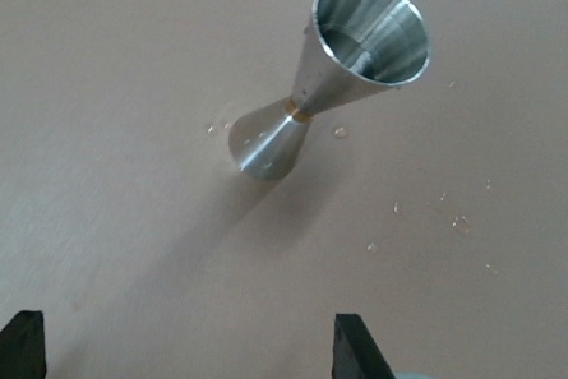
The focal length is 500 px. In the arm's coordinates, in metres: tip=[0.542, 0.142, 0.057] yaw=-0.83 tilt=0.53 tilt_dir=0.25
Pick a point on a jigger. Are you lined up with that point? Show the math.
Jigger: at (366, 40)
Going straight down, the gripper lands at: (161, 325)
Gap right in the picture ≈ 0.067 m
Gap up in the picture ≈ 0.106 m
Picture right, in the arm's axes = (cos(yaw), sin(yaw)) = (cos(-0.83), sin(-0.83)) = (0.675, -0.738)
Picture up, in the arm's axes = (-sin(yaw), cos(yaw)) = (0.738, 0.675)
Move = gap right × picture right + gap up × picture up = 0.067 × (0.675, -0.738) + 0.106 × (0.738, 0.675) = (0.123, 0.022) m
Goal = tip + move = (0.542, 0.142) + (0.123, 0.022) = (0.665, 0.164) m
Length of the move = √(0.123² + 0.022²) = 0.125 m
Lined up (within 0.02 m)? 0.125 ≥ 0.02, so no
